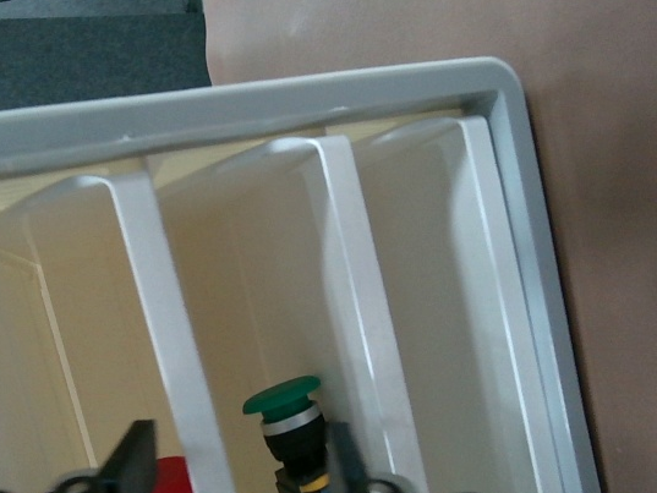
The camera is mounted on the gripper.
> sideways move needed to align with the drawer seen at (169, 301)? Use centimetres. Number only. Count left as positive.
1.9
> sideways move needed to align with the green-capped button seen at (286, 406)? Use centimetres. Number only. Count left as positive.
-1.8
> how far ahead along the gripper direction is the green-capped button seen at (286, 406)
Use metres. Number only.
0.045
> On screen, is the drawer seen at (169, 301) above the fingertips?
yes
